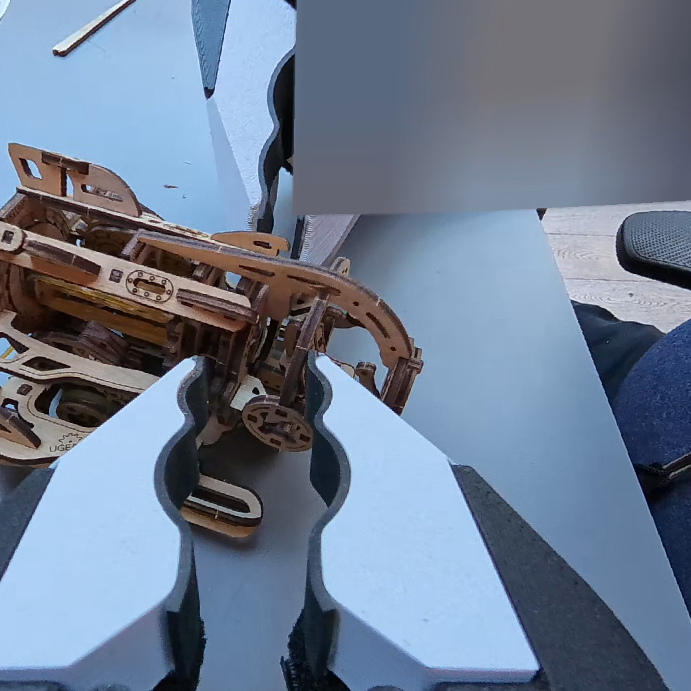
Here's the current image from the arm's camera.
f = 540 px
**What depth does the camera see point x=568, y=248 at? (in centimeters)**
152.2

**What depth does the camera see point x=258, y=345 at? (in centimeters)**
15.4

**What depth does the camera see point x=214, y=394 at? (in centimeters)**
15.0

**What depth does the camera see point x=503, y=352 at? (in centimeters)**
25.5

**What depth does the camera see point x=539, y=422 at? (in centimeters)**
23.5

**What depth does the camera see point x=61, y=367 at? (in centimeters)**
14.3

